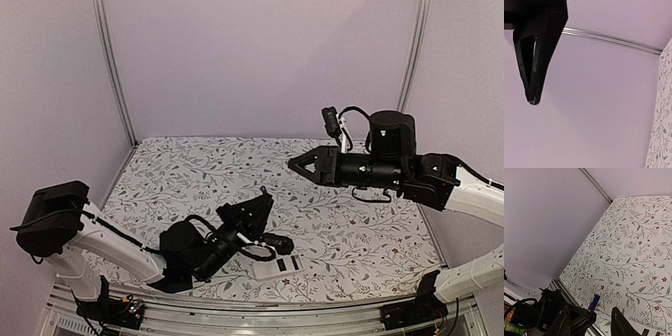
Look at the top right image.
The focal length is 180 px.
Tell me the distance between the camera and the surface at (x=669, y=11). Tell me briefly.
The surface at (x=669, y=11) sits about 24.7 inches away.
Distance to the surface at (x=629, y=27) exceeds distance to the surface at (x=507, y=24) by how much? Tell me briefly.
About 24.7 inches.
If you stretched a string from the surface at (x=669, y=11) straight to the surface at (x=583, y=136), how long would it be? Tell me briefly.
Roughly 23.5 inches in a straight line.
